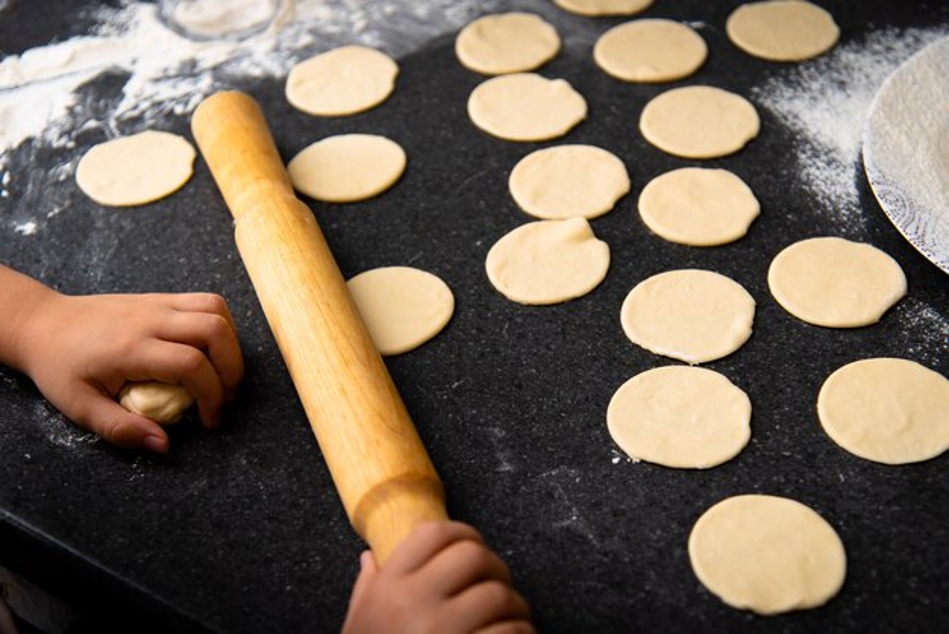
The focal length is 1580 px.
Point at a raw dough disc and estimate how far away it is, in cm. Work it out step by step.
Position in the image: (767, 554)
Edges: (689, 539), (846, 571)
Apparent size = √((846 − 689)² + (571 − 539)²) = 160 px
Physical size ≈ 8.5 cm
Distance = focal length × physical size / apparent size = 1580 × 8.5 / 160 = 83.9 cm
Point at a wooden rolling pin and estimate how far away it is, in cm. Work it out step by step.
Position in the image: (319, 329)
Edges: (219, 93), (405, 534)
Apparent size = √((405 − 219)² + (534 − 93)²) = 479 px
Physical size ≈ 27.3 cm
Distance = focal length × physical size / apparent size = 1580 × 27.3 / 479 = 90.1 cm
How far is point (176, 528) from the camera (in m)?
0.863
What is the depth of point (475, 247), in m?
1.021
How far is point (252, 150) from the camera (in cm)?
103.6
